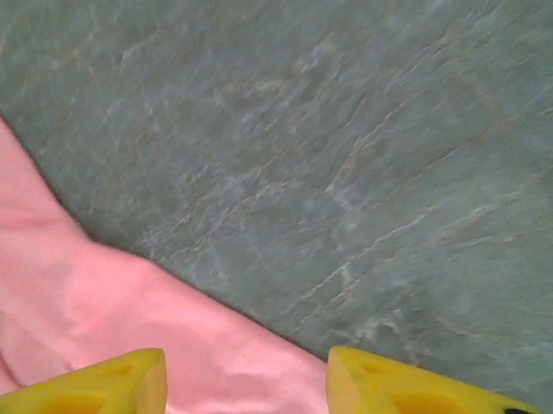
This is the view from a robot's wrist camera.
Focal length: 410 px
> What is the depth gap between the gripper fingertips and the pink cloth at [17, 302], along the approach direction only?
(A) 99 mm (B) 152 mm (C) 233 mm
B
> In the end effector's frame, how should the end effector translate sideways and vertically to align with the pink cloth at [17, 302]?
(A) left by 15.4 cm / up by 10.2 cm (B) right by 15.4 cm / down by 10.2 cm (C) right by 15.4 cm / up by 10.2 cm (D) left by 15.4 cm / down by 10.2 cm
D
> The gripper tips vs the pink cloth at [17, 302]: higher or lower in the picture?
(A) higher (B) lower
B
